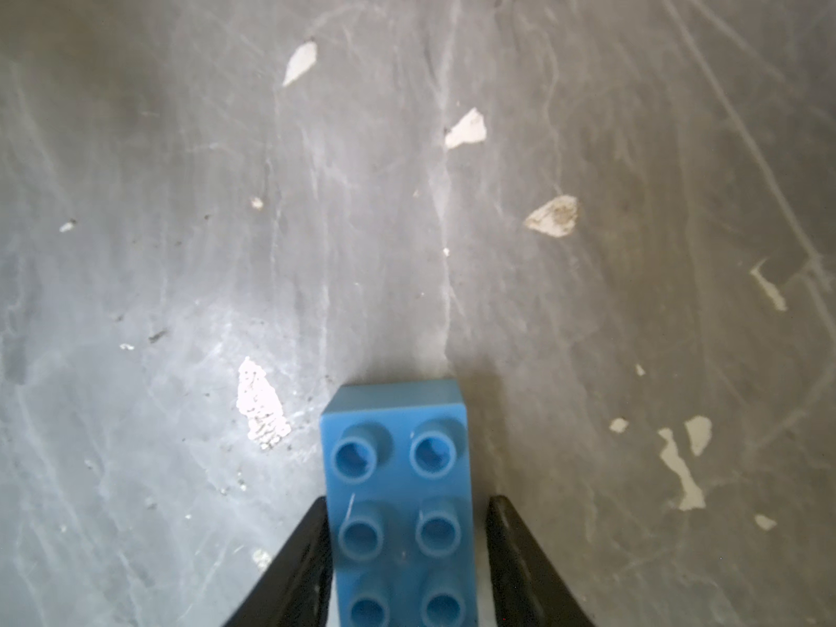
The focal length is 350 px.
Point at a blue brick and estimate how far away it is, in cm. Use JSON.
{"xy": [391, 429], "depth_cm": 7.6}
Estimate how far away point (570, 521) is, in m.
0.10
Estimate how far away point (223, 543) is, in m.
0.10
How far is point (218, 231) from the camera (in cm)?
9.1
